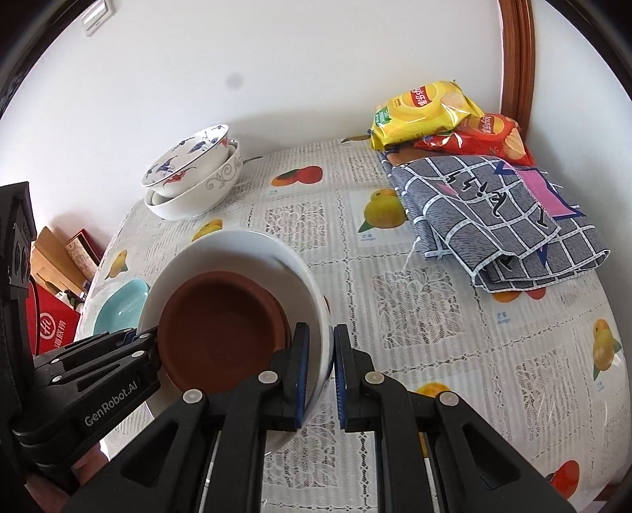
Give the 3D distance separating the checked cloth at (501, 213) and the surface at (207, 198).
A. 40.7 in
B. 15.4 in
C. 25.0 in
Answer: B. 15.4 in
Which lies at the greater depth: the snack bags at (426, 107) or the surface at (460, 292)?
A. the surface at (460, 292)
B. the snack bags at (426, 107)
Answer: B. the snack bags at (426, 107)
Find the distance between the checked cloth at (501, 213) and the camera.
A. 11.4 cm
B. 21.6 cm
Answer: B. 21.6 cm
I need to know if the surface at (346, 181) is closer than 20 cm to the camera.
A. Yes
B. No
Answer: B. No
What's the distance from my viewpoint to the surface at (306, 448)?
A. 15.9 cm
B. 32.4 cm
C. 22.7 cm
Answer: A. 15.9 cm
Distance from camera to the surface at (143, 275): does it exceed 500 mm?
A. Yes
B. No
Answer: B. No
